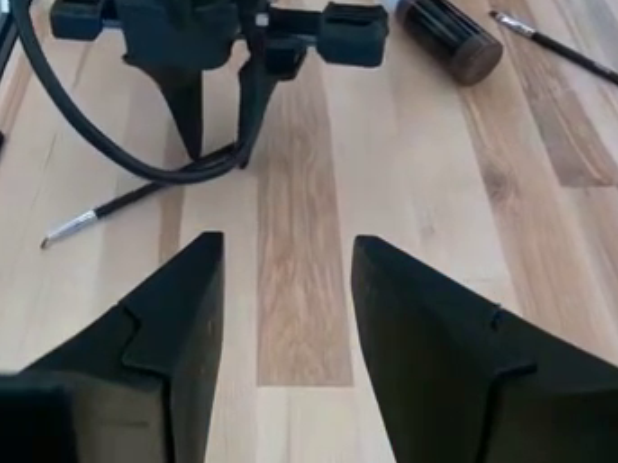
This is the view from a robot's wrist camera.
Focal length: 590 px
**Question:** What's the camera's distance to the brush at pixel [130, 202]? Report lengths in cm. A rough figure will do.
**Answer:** 35 centimetres.

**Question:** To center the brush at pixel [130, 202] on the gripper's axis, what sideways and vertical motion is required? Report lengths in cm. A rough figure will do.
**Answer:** 7 centimetres left, then 9 centimetres down.

